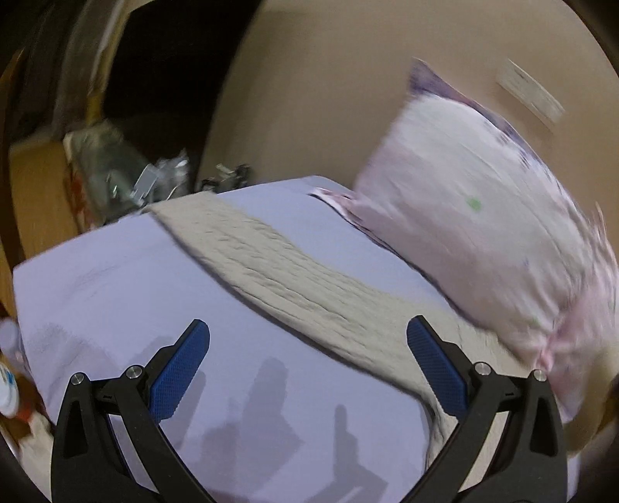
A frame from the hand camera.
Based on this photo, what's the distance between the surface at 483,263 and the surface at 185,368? 38.4 cm
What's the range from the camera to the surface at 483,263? 29.0 cm
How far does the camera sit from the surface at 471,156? 29.0 cm
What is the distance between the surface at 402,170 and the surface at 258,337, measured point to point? 31.9 cm
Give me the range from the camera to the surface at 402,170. 34.0 cm
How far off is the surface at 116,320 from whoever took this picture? 12.4 cm
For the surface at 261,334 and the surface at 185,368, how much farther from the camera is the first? 9.4 cm
